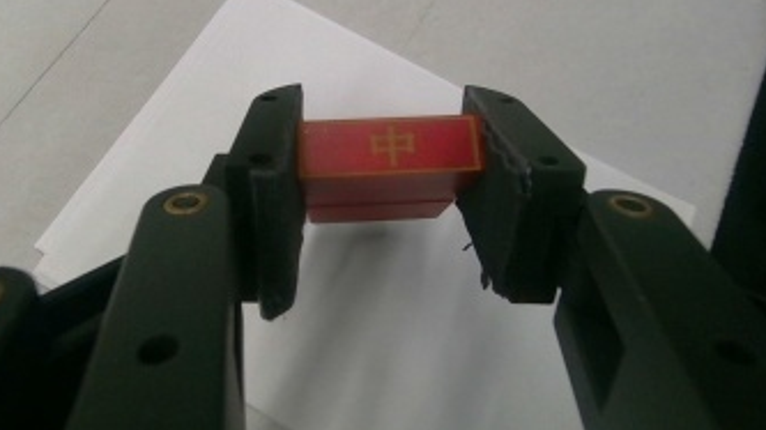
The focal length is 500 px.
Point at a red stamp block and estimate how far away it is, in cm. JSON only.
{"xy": [389, 148], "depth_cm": 8.3}
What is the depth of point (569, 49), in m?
0.16
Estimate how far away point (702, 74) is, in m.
0.16
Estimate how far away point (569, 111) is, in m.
0.16
